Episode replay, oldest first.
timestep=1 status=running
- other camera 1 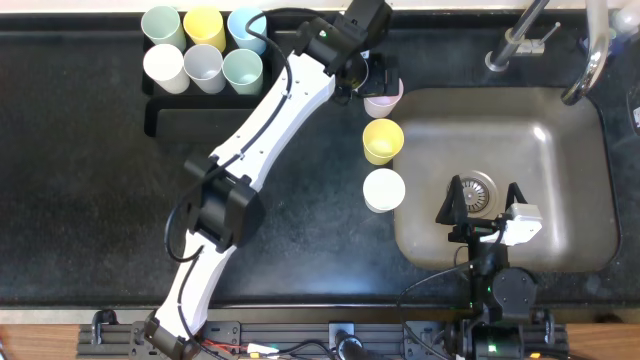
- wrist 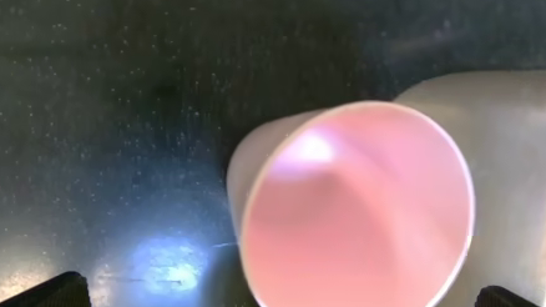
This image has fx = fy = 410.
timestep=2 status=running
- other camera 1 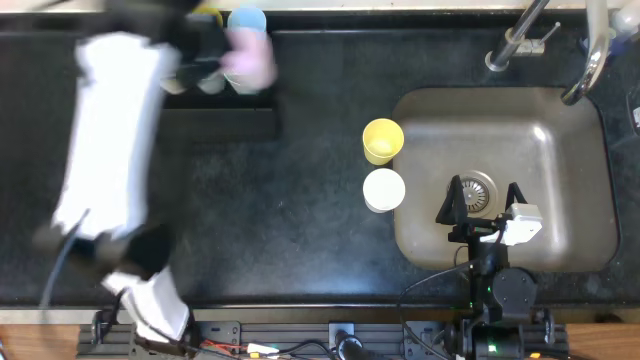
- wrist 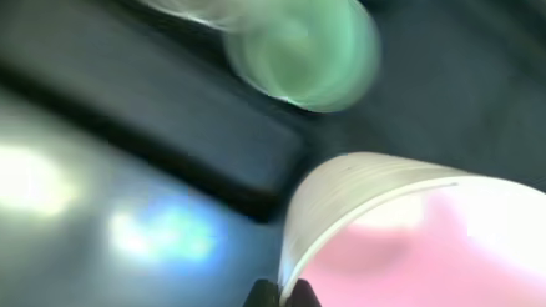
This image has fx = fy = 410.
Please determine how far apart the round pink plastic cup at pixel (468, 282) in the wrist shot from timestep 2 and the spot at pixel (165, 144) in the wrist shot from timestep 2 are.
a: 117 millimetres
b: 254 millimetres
b
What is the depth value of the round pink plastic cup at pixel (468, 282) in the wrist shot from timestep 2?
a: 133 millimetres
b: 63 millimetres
a
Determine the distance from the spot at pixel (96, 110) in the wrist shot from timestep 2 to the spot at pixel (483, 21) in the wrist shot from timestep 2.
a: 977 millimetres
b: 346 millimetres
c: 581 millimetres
b
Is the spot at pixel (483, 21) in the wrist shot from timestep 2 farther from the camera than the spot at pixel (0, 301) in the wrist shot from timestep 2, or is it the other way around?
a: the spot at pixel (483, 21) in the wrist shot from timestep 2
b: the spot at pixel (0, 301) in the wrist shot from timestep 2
a
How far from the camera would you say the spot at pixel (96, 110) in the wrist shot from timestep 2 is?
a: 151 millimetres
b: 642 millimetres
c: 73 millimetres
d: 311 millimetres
d
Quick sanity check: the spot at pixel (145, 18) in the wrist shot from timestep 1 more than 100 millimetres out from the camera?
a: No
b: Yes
b
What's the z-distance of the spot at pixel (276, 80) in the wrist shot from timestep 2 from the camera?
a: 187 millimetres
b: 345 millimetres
b
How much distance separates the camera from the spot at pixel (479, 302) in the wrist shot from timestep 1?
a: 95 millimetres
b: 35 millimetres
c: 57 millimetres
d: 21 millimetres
a
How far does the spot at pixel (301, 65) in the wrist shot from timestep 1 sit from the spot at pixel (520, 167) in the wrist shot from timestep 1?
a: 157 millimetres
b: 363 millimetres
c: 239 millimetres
a
